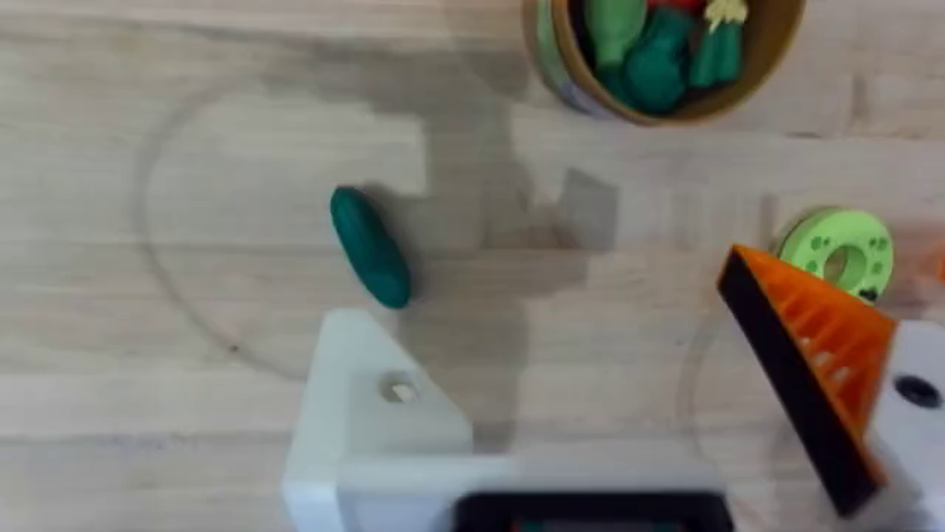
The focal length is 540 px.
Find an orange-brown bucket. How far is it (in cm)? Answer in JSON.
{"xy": [575, 82], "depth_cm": 32.6}
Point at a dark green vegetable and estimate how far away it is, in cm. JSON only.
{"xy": [369, 246], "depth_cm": 35.9}
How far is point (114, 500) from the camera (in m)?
0.381
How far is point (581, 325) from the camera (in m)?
0.415
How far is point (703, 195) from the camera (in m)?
0.415
